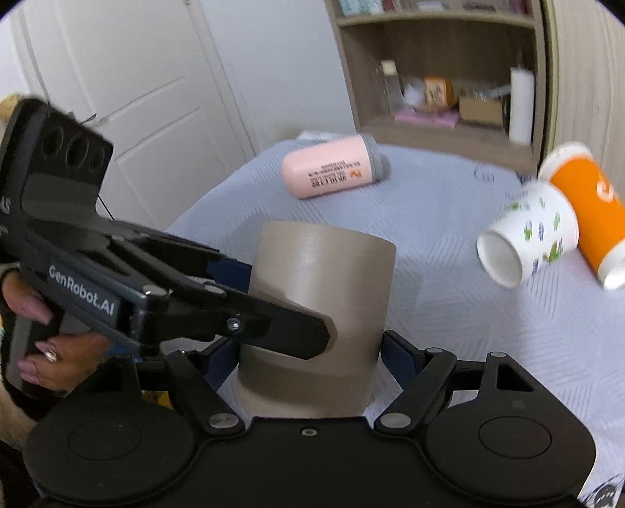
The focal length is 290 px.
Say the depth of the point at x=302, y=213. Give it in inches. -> 13.3 inches
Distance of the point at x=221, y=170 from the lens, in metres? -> 1.379 metres
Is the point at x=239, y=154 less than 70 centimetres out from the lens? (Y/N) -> N
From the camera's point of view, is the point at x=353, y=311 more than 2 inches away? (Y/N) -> Y
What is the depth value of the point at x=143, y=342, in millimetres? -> 71 millimetres
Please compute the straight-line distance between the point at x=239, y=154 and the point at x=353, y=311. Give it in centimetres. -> 151.0 centimetres
